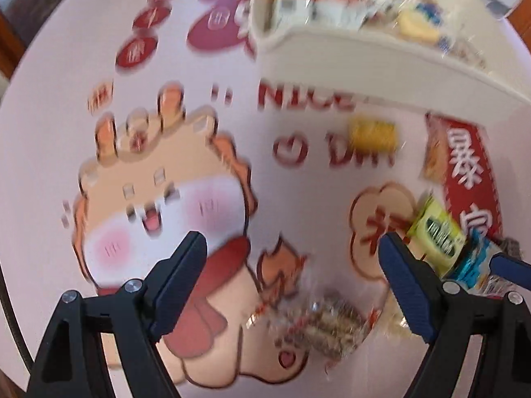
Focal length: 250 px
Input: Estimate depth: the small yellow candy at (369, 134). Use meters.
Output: 0.201 m
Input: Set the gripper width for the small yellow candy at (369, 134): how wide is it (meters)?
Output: 0.029 m
